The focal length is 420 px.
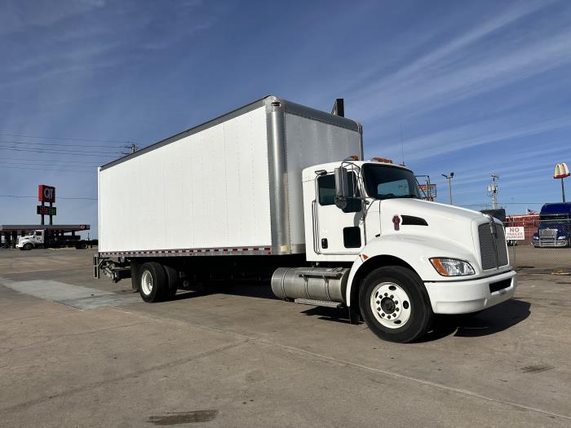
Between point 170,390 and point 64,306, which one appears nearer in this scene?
point 170,390

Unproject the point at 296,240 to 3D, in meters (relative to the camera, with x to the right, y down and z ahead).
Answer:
(0.19, 0.45, 7.22)

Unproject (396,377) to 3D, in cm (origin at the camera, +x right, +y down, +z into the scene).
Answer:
(113, 167, 426)

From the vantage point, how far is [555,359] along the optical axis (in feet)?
15.4

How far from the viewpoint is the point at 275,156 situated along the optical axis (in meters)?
7.12

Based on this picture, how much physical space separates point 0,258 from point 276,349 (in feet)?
137

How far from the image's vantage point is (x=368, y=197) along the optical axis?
20.7ft

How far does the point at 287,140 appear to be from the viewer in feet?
23.7

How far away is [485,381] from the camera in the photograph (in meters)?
4.10

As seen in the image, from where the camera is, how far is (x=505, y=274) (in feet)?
18.7

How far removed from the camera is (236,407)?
369cm

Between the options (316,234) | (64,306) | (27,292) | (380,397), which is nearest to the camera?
(380,397)

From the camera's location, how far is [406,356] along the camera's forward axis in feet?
16.2

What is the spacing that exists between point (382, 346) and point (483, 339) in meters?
1.40

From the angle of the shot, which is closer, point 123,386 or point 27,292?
point 123,386

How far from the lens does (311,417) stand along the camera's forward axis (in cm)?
341

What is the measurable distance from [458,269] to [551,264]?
13.0 m

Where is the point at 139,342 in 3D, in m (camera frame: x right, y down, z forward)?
(-2.16, 1.91, 6.20)

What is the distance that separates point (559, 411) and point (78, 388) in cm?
447

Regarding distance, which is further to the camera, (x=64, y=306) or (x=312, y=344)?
(x=64, y=306)

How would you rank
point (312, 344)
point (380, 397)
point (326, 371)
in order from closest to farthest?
point (380, 397) < point (326, 371) < point (312, 344)

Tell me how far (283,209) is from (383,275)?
7.30 feet

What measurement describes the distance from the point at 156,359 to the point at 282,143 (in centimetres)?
392
